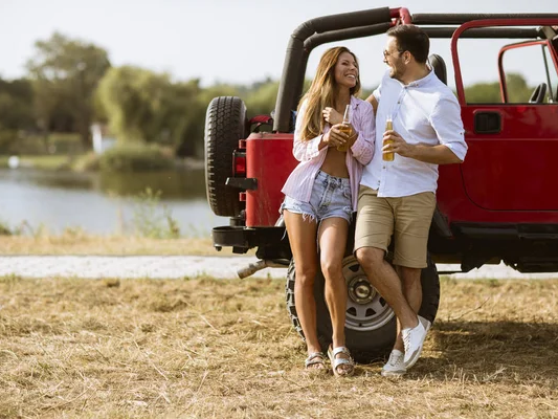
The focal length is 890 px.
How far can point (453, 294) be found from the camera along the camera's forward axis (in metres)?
7.82

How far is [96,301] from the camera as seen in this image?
298 inches

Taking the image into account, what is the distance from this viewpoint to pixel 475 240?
18.0ft

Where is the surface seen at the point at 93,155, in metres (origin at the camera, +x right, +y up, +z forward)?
(-11.17, 3.25, 53.69)

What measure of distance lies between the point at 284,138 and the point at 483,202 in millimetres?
1286

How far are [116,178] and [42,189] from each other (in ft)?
23.0

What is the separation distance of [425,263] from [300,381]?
3.15ft

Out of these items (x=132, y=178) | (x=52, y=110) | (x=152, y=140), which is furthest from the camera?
(x=52, y=110)

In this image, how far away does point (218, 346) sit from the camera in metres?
5.94

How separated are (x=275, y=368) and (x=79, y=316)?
218 centimetres

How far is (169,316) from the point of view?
22.8 ft

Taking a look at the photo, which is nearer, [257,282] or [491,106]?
[491,106]

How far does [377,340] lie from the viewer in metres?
5.33

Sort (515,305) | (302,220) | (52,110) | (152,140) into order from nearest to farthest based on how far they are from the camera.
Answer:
(302,220) < (515,305) < (152,140) < (52,110)

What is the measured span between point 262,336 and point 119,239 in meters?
6.90

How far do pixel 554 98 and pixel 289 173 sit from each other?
6.39ft

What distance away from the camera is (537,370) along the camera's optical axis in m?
5.19

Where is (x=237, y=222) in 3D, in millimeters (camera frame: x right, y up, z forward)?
(-281, -88, 5976)

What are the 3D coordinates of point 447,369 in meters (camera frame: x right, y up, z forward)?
(0.98, -0.93, 5.20)

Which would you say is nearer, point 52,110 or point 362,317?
point 362,317

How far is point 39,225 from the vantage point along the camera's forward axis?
1499 cm

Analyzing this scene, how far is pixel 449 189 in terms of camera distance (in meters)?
5.46

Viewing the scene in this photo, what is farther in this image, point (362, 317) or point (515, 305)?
point (515, 305)
